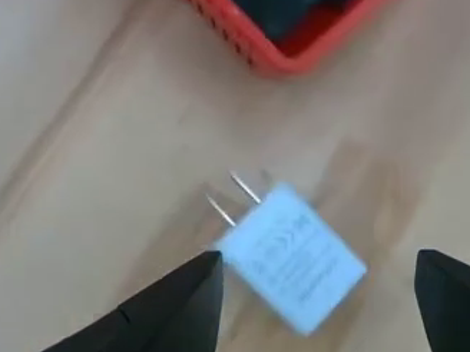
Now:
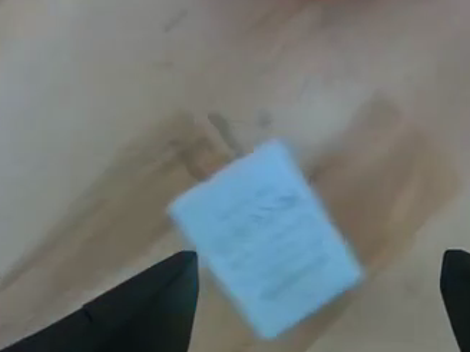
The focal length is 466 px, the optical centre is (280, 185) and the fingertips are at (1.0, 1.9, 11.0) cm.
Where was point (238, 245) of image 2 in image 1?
[271, 263]
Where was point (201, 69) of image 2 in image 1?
[211, 147]
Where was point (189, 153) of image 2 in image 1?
[215, 211]
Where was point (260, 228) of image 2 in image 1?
[284, 247]
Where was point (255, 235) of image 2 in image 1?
[282, 253]
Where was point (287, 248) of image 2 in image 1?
[307, 258]
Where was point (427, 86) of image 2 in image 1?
[378, 128]
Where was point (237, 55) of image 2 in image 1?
[235, 132]
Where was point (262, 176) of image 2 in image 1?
[278, 209]
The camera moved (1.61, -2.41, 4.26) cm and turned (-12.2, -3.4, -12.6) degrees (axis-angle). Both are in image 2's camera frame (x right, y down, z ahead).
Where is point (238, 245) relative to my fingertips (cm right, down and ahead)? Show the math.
In image 1: (271, 263)
Lens distortion: small
Without the rotation = (271, 263) rotated by (12.2, 3.4, 12.6) degrees = (293, 163)
Parallax in y = 163 - 245 = -82 px
Pixels from centre = 163 - 185 = -22 px
Depth = (focal length * move down - pixels from centre * move ahead) / parallax = (466 * (-2.41) - (-22) * 4.26) / (-82) = (-1123.06 - (-93.72)) / (-82) = -1029.34 / (-82) = 12.6 cm
Right of the camera = (x - centre x) * depth / focal length = (238 - 280) * 12.6 / 466 = -1.1 cm
Down from the camera = (y - centre y) * depth / focal length = (245 - 185) * 12.6 / 466 = 1.6 cm
From the fingertips = (right, down, depth) - fingertips = (-1.1, 1.6, 12.6) - (1.0, 1.9, 11.0) = (-2.1, -0.3, 1.6) cm
Would closing now pinch that exact spot? no
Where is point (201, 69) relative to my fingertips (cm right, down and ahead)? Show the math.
In image 1: (211, 147)
Lens distortion: small
Without the rotation = (211, 147) rotated by (12.2, 3.4, 12.6) degrees = (258, 33)
Parallax in x = 258 - 201 = 57 px
Pixels from centre = 258 - 280 = -22 px
Depth = (focal length * move right - pixels from centre * move ahead) / parallax = (466 * 1.61 - (-22) * 4.26) / 57 = (750.26 - (-93.72)) / 57 = 843.98 / 57 = 14.8 cm
Right of the camera = (x - centre x) * depth / focal length = (201 - 280) * 14.8 / 466 = -2.5 cm
Down from the camera = (y - centre y) * depth / focal length = (69 - 185) * 14.8 / 466 = -3.7 cm
From the fingertips = (right, down, depth) - fingertips = (-2.5, -3.7, 14.8) - (1.0, 1.9, 11.0) = (-3.5, -5.6, 3.8) cm
Would closing now pinch that exact spot? no
